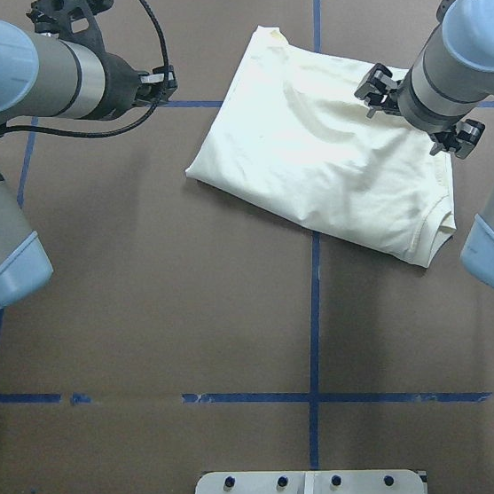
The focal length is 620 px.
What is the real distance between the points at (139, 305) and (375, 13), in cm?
54.6
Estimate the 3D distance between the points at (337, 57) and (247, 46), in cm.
13.5
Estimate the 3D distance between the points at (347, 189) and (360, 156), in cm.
5.0
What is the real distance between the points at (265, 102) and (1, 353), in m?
0.463
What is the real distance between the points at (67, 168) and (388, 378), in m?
0.517
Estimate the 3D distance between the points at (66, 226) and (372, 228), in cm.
40.8
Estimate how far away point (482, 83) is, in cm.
51.7
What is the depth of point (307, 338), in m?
0.784
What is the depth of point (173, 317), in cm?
79.1
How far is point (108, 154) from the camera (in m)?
0.865
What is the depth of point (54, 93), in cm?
54.7
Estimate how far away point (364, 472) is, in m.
0.713
